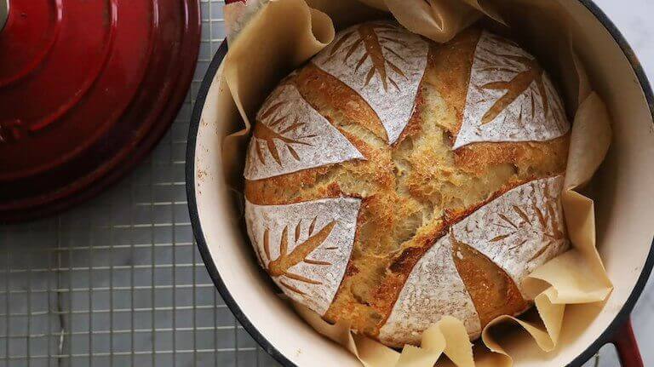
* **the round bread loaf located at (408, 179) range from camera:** 63.9 cm
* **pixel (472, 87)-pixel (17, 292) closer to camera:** Pixel (472, 87)
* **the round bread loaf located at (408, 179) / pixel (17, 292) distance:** 30.9 cm
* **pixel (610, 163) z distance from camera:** 67.8 cm
